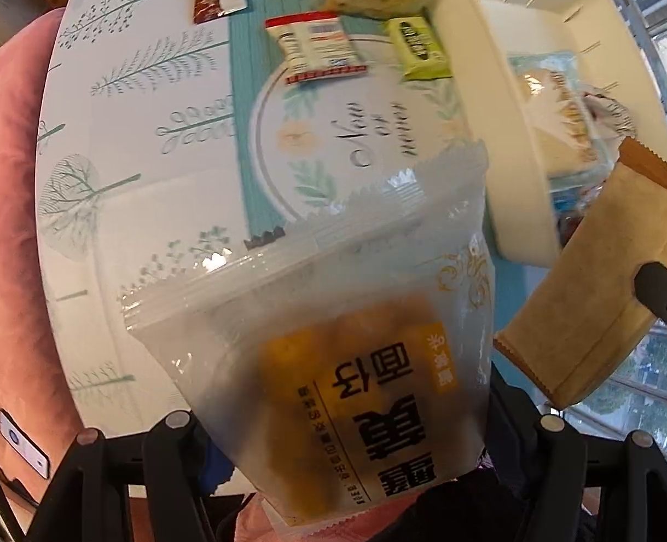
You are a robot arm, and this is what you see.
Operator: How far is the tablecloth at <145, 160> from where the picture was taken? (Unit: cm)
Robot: ~24.6 cm
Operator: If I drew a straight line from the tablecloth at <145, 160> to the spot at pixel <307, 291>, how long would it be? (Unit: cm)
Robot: ~25.5 cm
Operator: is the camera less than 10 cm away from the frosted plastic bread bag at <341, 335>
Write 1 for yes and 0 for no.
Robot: 1
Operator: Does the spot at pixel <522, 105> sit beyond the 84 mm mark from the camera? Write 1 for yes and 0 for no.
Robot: 1
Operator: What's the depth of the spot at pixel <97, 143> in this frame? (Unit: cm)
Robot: ~24.0 cm
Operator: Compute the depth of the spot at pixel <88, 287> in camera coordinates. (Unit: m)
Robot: ~0.244 m
